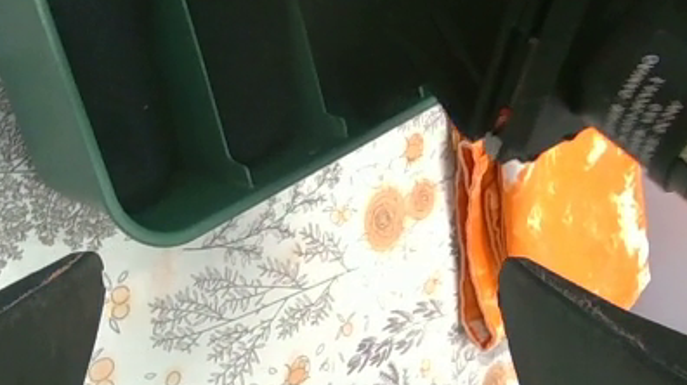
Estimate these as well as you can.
The straight-line distance between the gripper tips and the green divided tray near (212, 189) is 0.14 metres.
